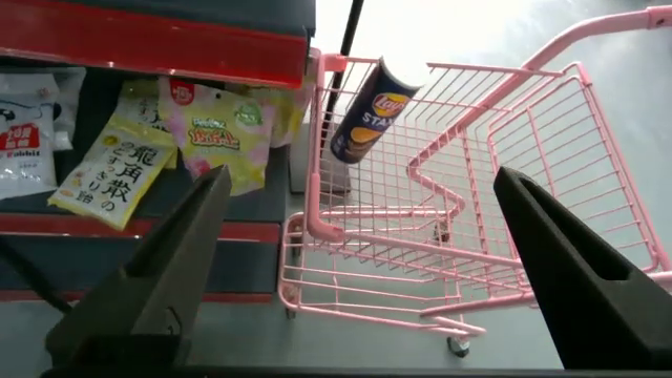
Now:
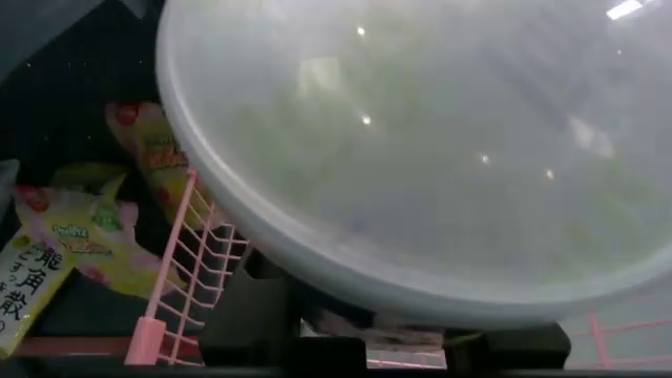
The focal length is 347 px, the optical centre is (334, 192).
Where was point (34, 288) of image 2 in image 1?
[134, 178]
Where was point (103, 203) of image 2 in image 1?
[247, 101]
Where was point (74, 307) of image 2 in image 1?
[167, 197]
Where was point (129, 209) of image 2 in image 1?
[269, 109]
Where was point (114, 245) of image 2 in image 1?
[247, 137]
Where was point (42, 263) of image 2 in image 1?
[136, 159]
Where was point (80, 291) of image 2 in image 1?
[169, 185]
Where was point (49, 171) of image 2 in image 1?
[112, 82]
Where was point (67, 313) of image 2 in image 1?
[162, 202]
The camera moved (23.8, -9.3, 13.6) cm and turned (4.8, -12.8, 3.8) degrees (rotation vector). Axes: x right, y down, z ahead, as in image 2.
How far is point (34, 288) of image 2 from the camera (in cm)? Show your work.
Same point in image 1: (134, 178)
Lens distortion: small
With the camera's turn undone = (134, 178) rotated by (-4.8, 12.8, -3.8) degrees = (227, 217)
Disparity in x = 227 - 34 = 193 px
Pixels from centre = 227 - 334 = -107 px
Depth = (focal length · move right - pixels from centre · move ahead) / disparity = (347 · 23.8 - (-107) · 13.6) / 193 = (8258.6 - (-1455.2)) / 193 = 9713.8 / 193 = 50.3 cm
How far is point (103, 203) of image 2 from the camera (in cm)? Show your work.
Same point in image 1: (247, 101)
Lens distortion: small
With the camera's turn undone = (247, 101) rotated by (-4.8, 12.8, -3.8) degrees = (322, 137)
Disparity in x = 322 - 103 = 219 px
Pixels from centre = 322 - 334 = -12 px
Depth = (focal length · move right - pixels from centre · move ahead) / disparity = (347 · 23.8 - (-12) · 13.6) / 219 = (8258.6 - (-163.2)) / 219 = 8421.8 / 219 = 38.5 cm
